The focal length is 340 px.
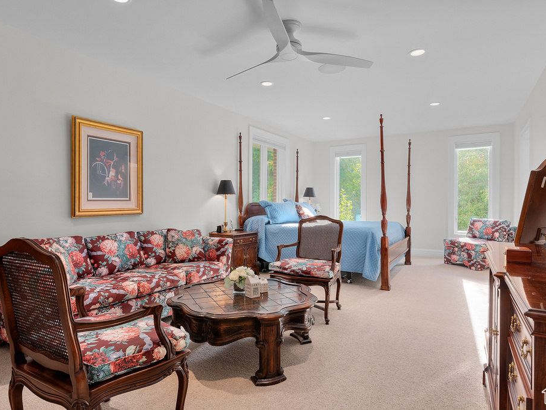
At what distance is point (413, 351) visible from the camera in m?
2.63

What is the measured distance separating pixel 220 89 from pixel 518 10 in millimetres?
3039

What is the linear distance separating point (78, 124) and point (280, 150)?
4.12 metres

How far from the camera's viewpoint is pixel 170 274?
3.10m

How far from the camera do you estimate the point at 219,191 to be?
4820 millimetres

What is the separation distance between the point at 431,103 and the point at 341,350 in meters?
3.94

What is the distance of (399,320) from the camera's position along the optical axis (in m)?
3.34

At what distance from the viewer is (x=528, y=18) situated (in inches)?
108

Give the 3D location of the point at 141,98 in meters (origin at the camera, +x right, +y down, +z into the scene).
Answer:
(-1.54, -1.24, 3.90)

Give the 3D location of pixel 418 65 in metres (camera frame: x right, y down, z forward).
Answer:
(1.51, -1.46, 3.60)

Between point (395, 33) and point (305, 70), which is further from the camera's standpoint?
point (305, 70)

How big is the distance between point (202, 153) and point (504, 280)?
4.06 m

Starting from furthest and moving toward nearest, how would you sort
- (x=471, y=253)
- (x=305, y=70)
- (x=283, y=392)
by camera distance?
(x=471, y=253)
(x=305, y=70)
(x=283, y=392)

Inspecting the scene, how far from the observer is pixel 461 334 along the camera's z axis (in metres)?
2.99

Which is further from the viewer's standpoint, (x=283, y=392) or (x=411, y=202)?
(x=411, y=202)

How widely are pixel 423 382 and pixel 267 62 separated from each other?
107 inches

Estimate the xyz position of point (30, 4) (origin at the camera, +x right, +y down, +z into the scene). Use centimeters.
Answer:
(-179, -148, 244)

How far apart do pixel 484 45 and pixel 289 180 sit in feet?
14.3

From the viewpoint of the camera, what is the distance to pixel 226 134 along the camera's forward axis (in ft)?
17.2

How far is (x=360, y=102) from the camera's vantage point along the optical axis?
495 cm

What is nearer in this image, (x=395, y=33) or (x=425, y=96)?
(x=395, y=33)

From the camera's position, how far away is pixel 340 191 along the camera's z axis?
26.5 ft

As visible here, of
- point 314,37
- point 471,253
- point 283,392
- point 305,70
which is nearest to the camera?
point 283,392
